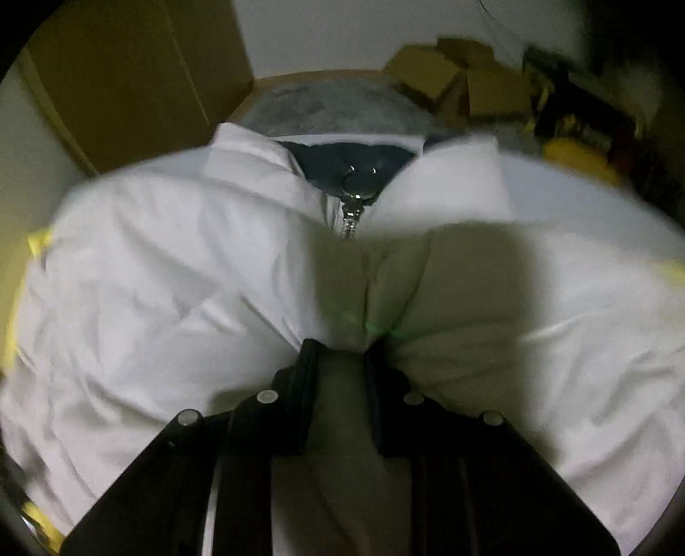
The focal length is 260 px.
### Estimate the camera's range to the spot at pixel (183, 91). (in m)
Roughly 0.607 m.

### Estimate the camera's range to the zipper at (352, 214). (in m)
Roughly 0.152 m.

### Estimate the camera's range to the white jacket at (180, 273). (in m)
Roughly 0.146 m.

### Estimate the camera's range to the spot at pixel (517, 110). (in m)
Roughly 0.683 m.

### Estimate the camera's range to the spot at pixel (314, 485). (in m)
Roughly 0.071 m.

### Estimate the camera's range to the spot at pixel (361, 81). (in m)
Roughly 0.952 m.

